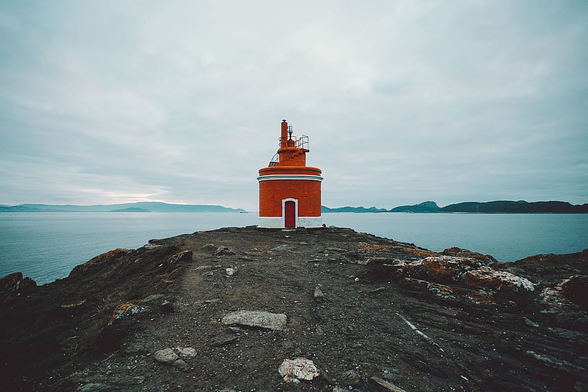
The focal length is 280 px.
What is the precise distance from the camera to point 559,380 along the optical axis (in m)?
3.60

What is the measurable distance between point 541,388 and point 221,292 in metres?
6.13

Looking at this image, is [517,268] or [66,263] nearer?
[517,268]

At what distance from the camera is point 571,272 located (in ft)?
28.9

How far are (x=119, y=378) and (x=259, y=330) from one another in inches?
86.9

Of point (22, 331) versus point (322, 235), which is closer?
point (22, 331)

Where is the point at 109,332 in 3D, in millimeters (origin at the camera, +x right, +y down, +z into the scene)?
(-3262, 2411, 4914)

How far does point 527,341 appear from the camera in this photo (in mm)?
4520

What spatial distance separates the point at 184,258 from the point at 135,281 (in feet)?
5.34

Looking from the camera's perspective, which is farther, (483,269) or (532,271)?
(532,271)

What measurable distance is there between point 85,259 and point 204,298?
27101 millimetres

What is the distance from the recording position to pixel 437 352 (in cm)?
430

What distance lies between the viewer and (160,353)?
4359mm

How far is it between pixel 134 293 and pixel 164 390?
513 cm

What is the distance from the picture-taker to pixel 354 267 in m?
9.34

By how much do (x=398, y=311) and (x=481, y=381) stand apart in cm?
228

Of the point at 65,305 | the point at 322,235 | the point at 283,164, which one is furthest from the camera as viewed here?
the point at 283,164

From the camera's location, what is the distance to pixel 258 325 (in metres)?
5.30

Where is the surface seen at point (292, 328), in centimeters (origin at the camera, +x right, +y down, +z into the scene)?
(-2, 251, 524)

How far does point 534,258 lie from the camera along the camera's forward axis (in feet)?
38.2

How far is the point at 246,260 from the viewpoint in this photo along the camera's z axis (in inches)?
406

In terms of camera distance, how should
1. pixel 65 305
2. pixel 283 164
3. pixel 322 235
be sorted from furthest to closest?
pixel 283 164
pixel 322 235
pixel 65 305

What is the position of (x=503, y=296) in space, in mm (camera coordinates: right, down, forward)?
(4559, 2200, 6051)
